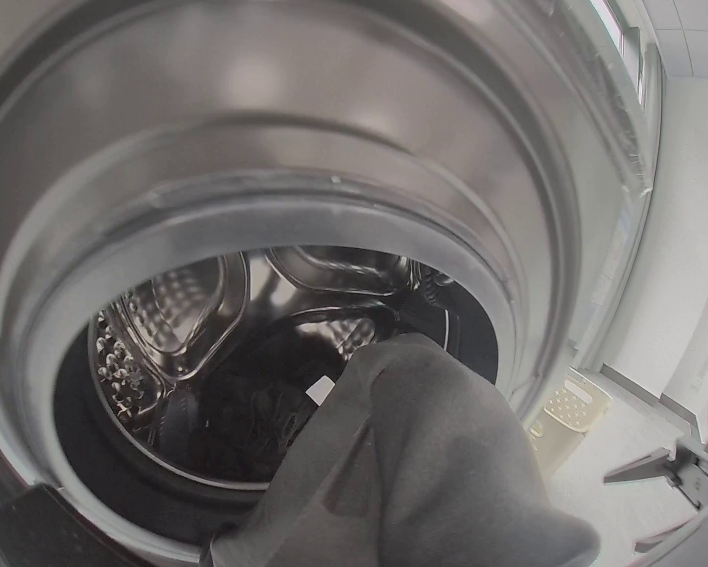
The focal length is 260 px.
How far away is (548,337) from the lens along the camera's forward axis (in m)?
0.176

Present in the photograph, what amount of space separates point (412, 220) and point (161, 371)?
47.2 centimetres

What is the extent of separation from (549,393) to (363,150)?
0.307 m

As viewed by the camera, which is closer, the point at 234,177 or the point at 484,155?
the point at 234,177

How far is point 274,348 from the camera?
1.229ft

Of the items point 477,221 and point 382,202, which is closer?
point 382,202

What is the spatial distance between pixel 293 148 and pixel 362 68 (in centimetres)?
3.4

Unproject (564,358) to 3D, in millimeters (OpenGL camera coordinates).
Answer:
(214, -78, -202)

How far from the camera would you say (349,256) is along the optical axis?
16.22 inches

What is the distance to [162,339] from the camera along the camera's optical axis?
34.6 centimetres

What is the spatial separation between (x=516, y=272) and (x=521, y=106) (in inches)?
3.45

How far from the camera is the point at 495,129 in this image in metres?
0.087

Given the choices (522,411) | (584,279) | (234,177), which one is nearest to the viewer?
(234,177)

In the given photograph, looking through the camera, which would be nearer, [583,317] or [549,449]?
[583,317]

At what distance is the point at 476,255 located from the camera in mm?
106

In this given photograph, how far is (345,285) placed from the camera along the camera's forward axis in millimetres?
422

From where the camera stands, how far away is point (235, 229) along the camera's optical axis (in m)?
0.067

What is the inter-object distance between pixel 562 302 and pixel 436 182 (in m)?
0.158

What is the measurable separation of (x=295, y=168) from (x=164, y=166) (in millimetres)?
37

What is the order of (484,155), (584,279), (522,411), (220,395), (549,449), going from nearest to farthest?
1. (484,155)
2. (584,279)
3. (522,411)
4. (220,395)
5. (549,449)

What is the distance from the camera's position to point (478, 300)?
11.6 cm

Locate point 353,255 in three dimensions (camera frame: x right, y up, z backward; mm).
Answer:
(-2, 46, -415)

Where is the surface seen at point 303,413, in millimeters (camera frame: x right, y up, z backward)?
(-73, -180, -331)
